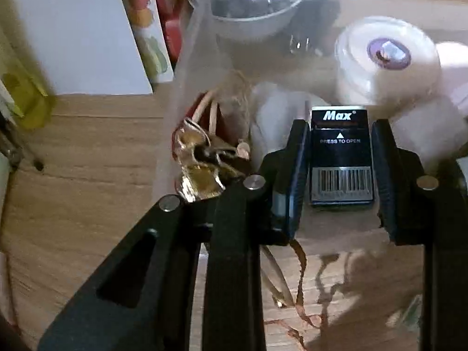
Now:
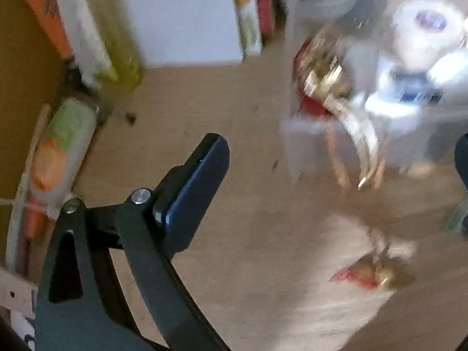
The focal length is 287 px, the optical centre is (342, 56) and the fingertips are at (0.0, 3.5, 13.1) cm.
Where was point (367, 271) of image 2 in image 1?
out of view
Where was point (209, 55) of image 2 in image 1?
[115, 86]
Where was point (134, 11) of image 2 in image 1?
[34, 34]
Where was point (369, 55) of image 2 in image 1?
[296, 109]
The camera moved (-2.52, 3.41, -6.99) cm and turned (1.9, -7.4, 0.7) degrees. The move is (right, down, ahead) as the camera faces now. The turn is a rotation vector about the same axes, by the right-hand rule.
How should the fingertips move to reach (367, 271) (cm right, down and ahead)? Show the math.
Same point in image 1: out of view, so can't triangulate
Depth: about 14.0 cm
Right of the camera: about 1.6 cm
Down from the camera: about 13.2 cm
Offset = (right, down, depth) - fingertips = (1.6, 13.2, 14.0) - (0.0, 3.5, 13.1) = (1.6, 9.7, 0.9) cm
Would the fingertips close on that exact spot? no
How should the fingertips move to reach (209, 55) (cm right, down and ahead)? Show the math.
Same point in image 1: (115, 86)
Lens distortion: too large to triangulate
Depth: about 27.3 cm
Right of the camera: about -13.6 cm
Down from the camera: about -0.1 cm
Offset = (right, down, depth) - fingertips = (-13.6, -0.1, 27.3) - (0.0, 3.5, 13.1) = (-13.6, -3.6, 14.2) cm
Would the fingertips close on that exact spot? no
